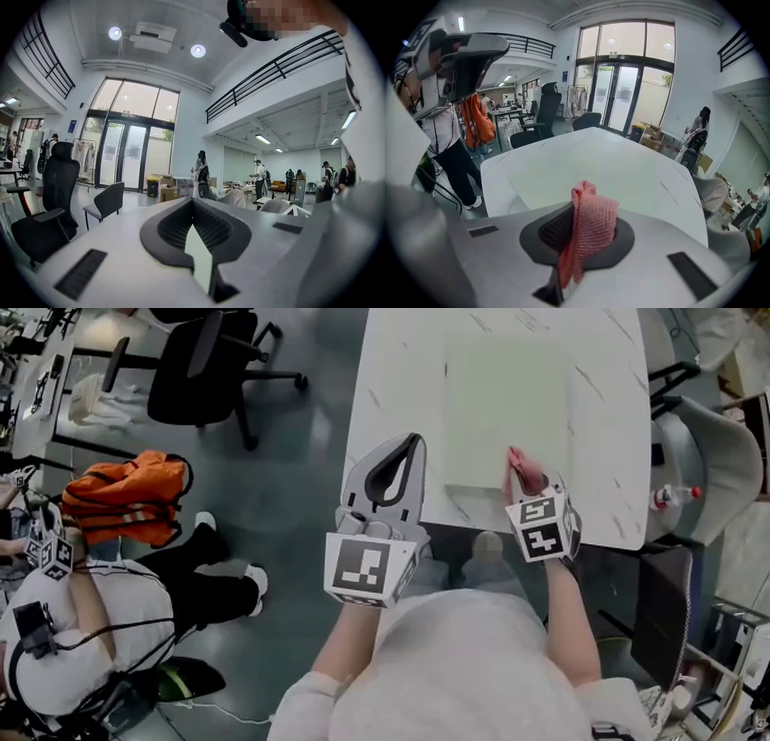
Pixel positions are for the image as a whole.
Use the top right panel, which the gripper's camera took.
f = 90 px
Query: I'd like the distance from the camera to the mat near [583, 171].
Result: 0.27 m
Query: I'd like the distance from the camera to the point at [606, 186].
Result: 0.23 m
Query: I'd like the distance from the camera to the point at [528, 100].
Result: 4.89 m
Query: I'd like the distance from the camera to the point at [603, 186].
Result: 0.23 m
